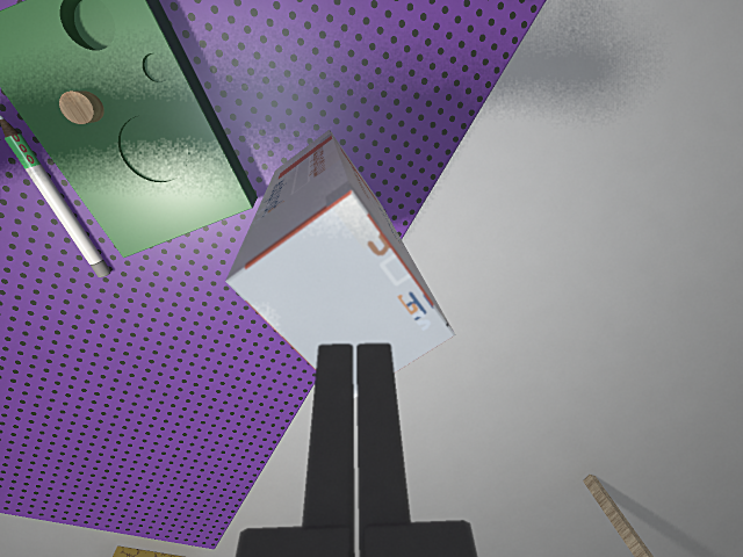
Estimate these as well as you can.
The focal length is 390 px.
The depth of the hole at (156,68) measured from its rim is 0.4 cm.
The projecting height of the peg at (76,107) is 1.4 cm.
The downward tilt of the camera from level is 63°.
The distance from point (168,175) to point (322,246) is 20.4 cm.
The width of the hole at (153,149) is 4.4 cm.
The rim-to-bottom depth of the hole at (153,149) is 0.4 cm.
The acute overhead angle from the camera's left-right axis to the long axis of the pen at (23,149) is 75°.
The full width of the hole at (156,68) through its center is 1.6 cm.
